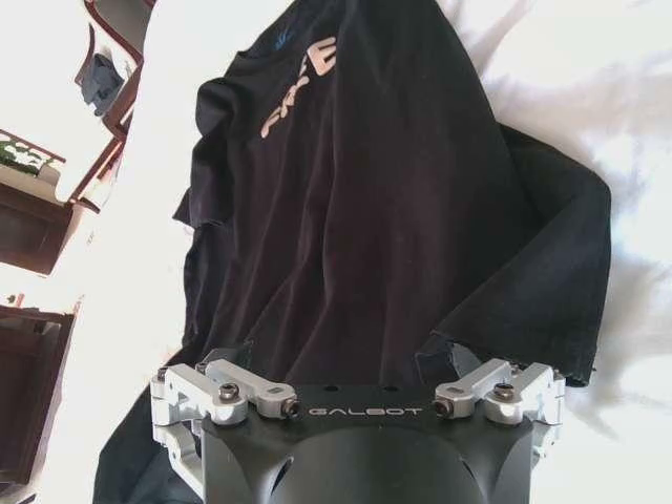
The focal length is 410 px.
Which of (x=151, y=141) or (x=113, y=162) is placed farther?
(x=113, y=162)

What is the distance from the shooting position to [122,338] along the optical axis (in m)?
0.598

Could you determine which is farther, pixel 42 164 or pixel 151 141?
pixel 42 164

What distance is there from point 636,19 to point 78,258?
4.314 metres

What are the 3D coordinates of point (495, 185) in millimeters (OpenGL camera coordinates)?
(101, 43, -252)

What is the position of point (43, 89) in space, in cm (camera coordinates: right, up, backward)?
(-255.4, 147.5, -362.8)

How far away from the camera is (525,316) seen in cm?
20.6

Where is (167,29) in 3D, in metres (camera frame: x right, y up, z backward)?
(-0.478, 0.661, -1.195)

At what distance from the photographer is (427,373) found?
227mm

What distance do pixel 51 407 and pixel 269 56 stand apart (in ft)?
10.622

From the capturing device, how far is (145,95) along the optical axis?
45.31 inches

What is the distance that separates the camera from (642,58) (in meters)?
0.228

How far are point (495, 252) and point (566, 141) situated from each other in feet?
0.271

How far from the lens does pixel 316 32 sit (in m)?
0.502

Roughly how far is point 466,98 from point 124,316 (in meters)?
0.566

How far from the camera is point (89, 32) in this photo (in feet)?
10.834

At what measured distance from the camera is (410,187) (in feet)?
0.960

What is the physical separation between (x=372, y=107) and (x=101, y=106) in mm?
3564

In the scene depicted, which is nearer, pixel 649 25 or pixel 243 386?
pixel 243 386

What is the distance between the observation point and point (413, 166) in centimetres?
29.5

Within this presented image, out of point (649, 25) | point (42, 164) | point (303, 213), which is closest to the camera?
point (649, 25)

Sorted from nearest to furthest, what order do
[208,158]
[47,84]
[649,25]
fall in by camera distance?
[649,25] < [208,158] < [47,84]

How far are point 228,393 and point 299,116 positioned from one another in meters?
0.394
